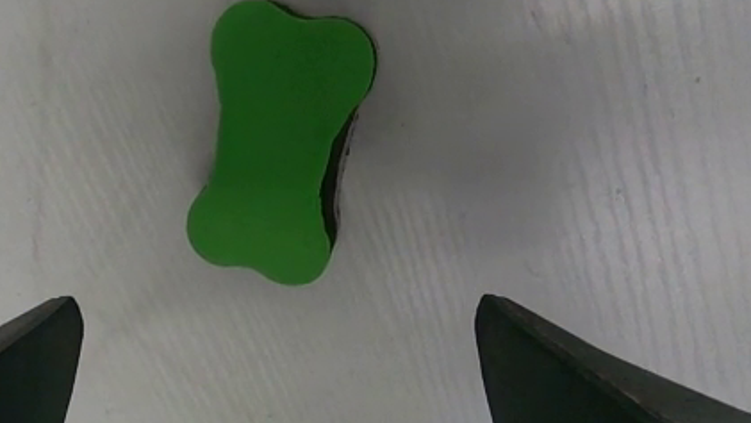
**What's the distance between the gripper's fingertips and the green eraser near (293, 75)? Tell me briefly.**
Something like 6.0 cm.

